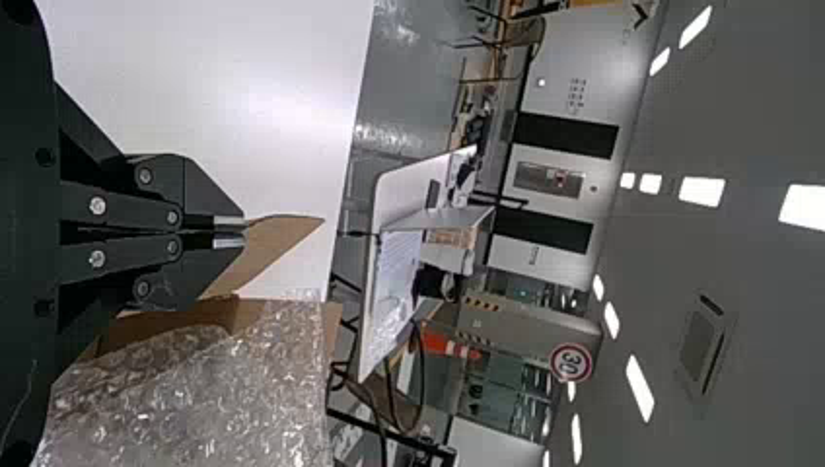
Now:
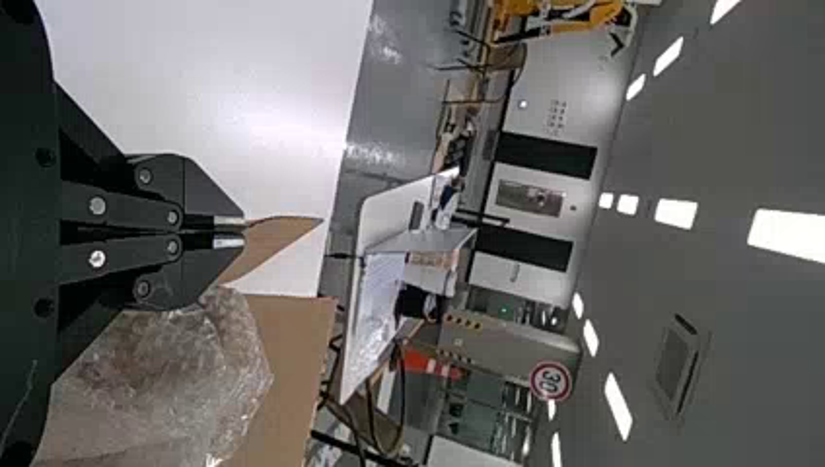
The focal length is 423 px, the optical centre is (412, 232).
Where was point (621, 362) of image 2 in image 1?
[643, 345]
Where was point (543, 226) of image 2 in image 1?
[563, 208]
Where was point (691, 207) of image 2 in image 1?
[718, 184]
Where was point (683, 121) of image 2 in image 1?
[711, 95]
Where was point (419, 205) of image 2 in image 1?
[435, 183]
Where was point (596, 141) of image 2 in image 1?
[617, 119]
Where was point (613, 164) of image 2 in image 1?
[636, 143]
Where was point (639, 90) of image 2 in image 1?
[663, 65]
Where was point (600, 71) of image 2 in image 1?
[622, 45]
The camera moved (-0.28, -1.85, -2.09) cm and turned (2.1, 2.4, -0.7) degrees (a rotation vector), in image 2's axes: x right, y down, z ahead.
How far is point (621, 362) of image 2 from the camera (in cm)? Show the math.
In image 1: (643, 345)
Lens distortion: small
Without the rotation = (643, 345) rotated by (-2.1, -2.4, 0.7) degrees = (621, 362)
Disparity in x = 621 − 621 = 0 px, too small to triangulate
Estimated depth ≈ 529.2 cm
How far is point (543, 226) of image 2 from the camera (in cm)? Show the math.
In image 1: (563, 208)
Lens distortion: small
Without the rotation = (563, 208) rotated by (-2.1, -2.4, 0.7) degrees = (543, 225)
Disparity in y = 225 − 226 = -1 px, too small to triangulate
Estimated depth ≈ 967.6 cm
